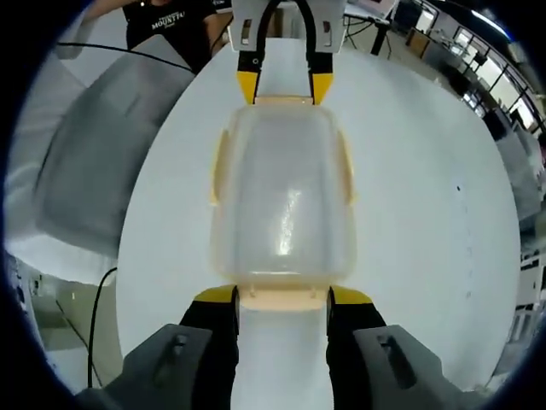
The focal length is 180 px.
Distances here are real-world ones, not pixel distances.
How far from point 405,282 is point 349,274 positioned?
0.089 meters

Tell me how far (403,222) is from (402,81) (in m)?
0.442

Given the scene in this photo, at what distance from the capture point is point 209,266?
19.2 centimetres

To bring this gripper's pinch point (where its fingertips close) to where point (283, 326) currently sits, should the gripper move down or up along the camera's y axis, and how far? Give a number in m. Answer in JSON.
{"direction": "down", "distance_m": 0.078}

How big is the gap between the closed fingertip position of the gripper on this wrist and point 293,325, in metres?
0.089

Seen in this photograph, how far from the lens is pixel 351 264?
7.56 inches

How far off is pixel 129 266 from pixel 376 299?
34.0cm

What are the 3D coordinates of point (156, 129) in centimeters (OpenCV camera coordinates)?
(-24.0, -15.4, 27.0)

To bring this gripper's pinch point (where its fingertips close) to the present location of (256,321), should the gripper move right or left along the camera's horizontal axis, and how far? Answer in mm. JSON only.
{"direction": "left", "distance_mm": 37}

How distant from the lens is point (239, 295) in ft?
0.347

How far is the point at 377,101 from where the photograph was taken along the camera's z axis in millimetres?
285

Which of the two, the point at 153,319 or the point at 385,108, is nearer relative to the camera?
the point at 153,319

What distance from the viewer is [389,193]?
0.723ft

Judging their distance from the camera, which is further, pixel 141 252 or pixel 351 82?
pixel 351 82

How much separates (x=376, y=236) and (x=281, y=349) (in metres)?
0.180

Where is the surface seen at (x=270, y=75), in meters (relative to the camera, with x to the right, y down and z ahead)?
(-0.018, -0.275, 0.303)

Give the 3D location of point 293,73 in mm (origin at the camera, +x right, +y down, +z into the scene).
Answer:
(31, -283, 306)

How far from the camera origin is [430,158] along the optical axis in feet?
0.801

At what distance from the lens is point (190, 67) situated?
30.5 cm

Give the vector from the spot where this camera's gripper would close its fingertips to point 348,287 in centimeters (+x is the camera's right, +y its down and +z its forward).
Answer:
(6.9, 3.7, 5.7)

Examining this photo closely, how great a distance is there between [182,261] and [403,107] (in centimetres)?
49.8

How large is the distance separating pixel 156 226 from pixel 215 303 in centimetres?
18.4

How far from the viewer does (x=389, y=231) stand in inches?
8.04

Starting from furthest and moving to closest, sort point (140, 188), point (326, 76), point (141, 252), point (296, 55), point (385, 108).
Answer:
point (296, 55)
point (385, 108)
point (140, 188)
point (141, 252)
point (326, 76)

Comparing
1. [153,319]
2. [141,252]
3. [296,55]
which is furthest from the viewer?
[296,55]

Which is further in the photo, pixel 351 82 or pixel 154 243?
pixel 351 82

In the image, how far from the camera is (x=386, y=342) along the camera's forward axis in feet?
0.153
